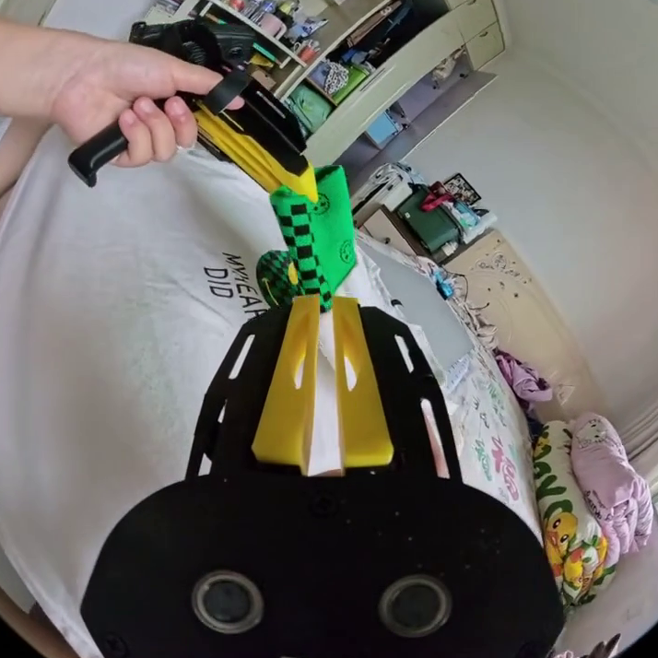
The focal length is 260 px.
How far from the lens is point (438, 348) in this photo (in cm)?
87.5

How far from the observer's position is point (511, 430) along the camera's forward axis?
110.1 cm

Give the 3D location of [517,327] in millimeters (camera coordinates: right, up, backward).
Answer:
(1789, -21, -2091)

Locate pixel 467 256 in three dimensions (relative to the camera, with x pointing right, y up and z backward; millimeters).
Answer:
(1393, 701, -2312)

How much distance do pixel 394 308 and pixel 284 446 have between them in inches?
28.29

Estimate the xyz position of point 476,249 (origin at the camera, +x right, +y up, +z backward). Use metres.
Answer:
(1.494, 0.775, -2.282)

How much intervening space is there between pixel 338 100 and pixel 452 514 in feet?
10.086

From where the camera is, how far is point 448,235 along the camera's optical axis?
86.31 inches

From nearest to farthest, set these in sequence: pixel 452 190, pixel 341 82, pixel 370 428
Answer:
1. pixel 370 428
2. pixel 341 82
3. pixel 452 190

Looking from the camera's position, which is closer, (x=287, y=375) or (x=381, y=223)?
(x=287, y=375)

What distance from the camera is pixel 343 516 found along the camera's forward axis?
4.6 cm

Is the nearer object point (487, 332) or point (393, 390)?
point (393, 390)

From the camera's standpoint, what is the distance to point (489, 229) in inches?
87.87

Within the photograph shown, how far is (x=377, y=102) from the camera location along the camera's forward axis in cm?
212.2

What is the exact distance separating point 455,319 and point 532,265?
4.469 feet

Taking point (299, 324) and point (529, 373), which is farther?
point (529, 373)

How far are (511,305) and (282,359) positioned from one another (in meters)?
2.701

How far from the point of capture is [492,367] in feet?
5.560

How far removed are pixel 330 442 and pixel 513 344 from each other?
8.249ft

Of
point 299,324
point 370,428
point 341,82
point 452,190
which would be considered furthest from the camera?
point 452,190

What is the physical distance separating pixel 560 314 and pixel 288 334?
9.428 feet

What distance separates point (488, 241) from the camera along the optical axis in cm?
222.6

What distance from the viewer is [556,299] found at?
192.1 centimetres
